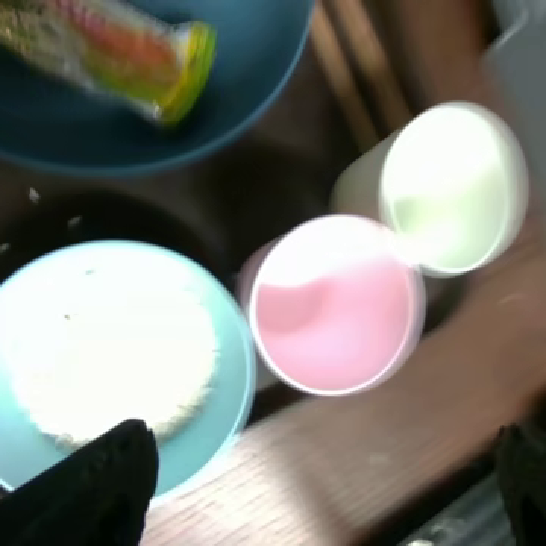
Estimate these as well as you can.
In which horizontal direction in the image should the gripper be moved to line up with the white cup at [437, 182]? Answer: Right
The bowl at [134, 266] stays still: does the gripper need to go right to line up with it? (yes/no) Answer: No
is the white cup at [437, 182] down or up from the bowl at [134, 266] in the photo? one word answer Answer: Up
